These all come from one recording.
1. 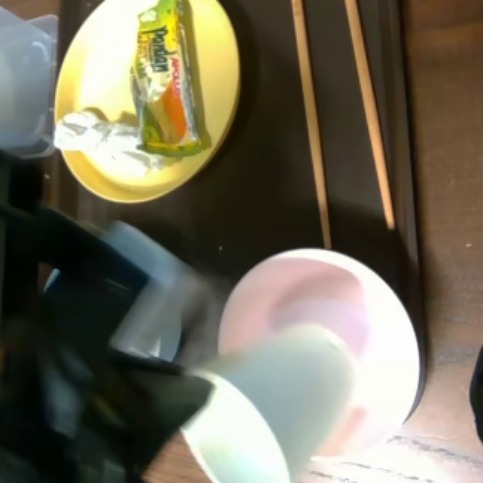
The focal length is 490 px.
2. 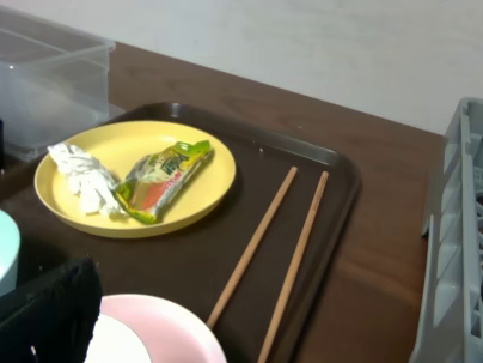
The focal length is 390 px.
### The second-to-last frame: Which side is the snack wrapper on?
left

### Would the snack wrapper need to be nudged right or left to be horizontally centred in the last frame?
right

